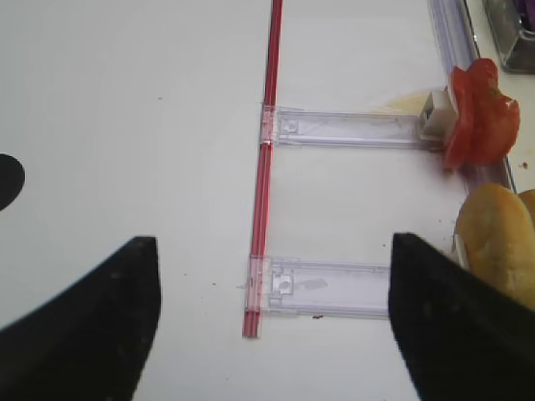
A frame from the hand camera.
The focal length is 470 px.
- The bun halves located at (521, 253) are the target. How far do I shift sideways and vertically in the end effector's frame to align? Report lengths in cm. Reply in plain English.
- In the gripper's frame, pointing the fingers straight at the bun halves located at (521, 253) calls for a shift of 12.6 centimetres to the right and 6.1 centimetres down.
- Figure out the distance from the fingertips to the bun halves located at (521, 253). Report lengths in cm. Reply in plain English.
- Measured from the fingertips, the bun halves located at (521, 253) are 17.3 centimetres away.
